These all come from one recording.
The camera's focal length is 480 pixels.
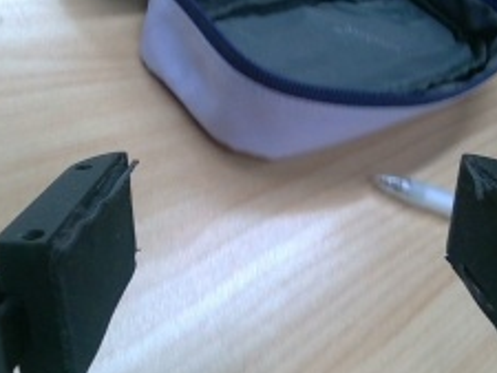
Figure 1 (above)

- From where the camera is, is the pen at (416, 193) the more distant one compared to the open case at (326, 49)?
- no
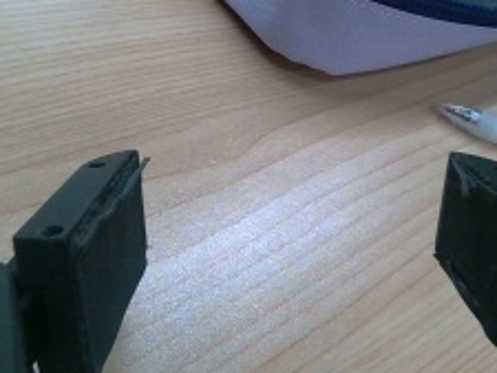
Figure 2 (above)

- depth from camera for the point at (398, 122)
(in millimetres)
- around 193 mm
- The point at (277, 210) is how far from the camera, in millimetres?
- around 154 mm
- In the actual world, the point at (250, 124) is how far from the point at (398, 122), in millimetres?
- around 64 mm
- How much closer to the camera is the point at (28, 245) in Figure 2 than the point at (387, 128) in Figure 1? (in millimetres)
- 184 mm
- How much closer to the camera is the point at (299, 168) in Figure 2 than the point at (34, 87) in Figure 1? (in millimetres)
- 38 mm
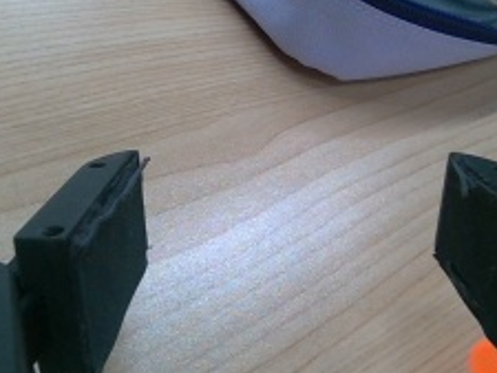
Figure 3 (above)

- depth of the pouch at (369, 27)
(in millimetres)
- around 172 mm
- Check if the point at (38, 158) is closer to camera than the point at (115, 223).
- no
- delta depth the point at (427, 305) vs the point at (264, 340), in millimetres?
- around 22 mm
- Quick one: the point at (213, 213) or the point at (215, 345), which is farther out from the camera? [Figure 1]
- the point at (213, 213)
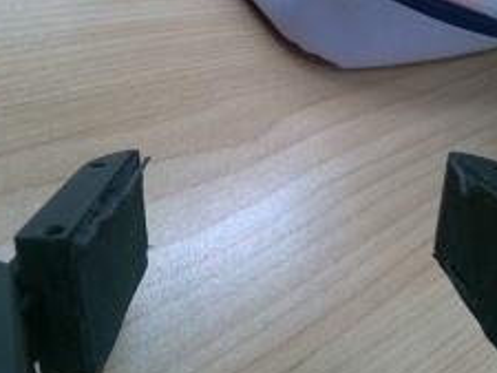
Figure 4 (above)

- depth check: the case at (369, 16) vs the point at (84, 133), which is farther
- the case at (369, 16)
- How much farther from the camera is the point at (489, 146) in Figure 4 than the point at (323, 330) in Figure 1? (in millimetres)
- 27 mm
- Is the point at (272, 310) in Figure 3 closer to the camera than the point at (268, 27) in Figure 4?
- yes
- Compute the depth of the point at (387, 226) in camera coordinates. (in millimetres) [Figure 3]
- around 166 mm
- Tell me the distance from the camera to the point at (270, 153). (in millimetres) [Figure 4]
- around 161 mm
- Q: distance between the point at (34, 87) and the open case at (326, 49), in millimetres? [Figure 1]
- around 154 mm
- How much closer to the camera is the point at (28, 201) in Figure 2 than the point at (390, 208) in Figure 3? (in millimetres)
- 38 mm
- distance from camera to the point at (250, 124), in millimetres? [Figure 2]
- around 171 mm
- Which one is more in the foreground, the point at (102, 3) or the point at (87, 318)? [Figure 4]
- the point at (87, 318)
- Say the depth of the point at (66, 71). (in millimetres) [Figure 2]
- around 162 mm
